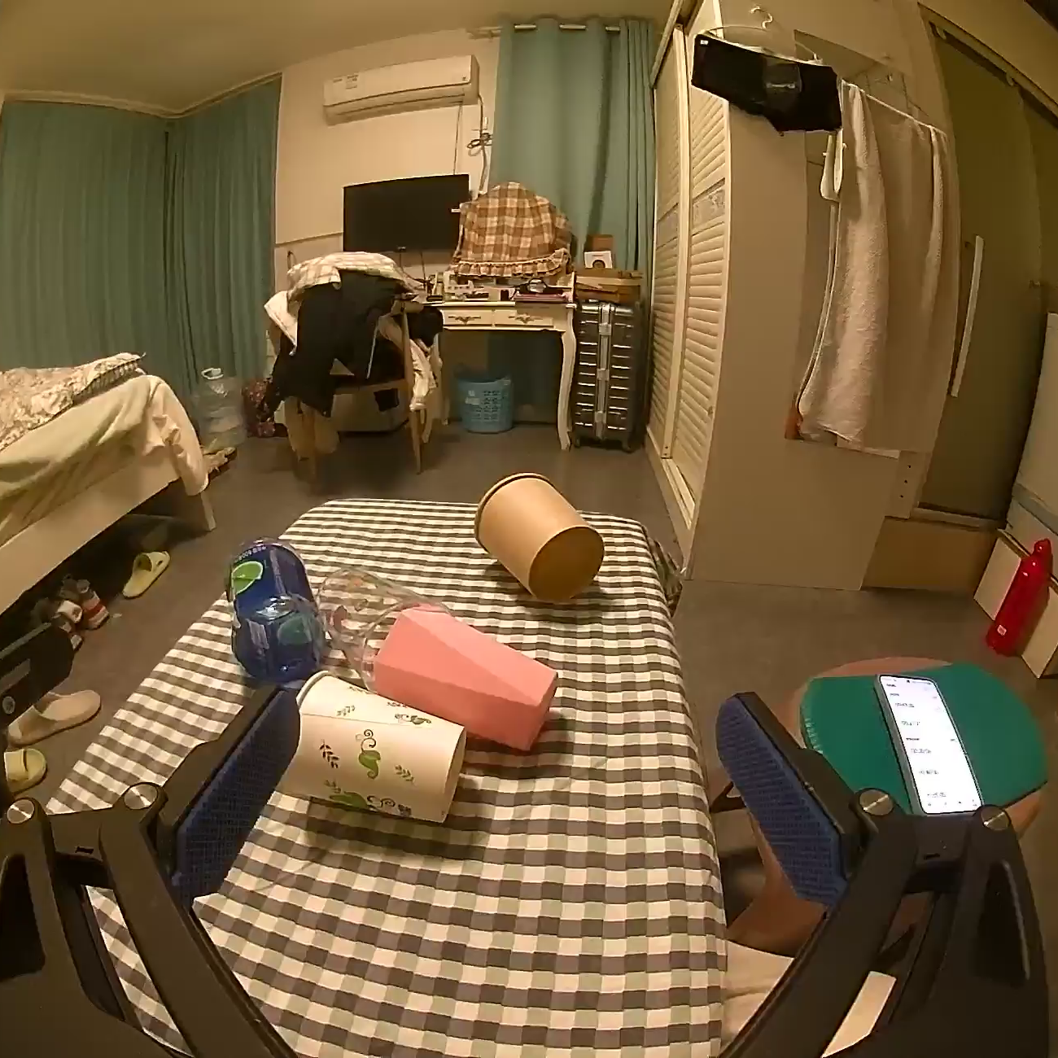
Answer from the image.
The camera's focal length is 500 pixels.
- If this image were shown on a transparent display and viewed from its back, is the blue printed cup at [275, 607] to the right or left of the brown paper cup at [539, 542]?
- Right
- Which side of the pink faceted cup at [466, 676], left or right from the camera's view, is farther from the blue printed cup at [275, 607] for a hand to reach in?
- Right
